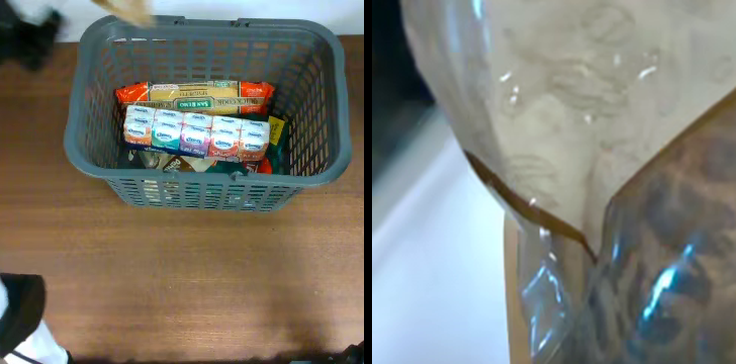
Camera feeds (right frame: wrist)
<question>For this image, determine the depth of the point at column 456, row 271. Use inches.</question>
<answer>Around 20.5 inches</answer>
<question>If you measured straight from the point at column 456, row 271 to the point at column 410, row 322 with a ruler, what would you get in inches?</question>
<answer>Around 2.7 inches</answer>
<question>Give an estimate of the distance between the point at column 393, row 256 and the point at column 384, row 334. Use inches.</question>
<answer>Around 3.3 inches</answer>
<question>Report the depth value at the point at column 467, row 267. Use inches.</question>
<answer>Around 20.5 inches</answer>
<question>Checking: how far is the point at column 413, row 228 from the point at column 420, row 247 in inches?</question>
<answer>Around 0.8 inches</answer>
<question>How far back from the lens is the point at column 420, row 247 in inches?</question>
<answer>Around 20.0 inches</answer>
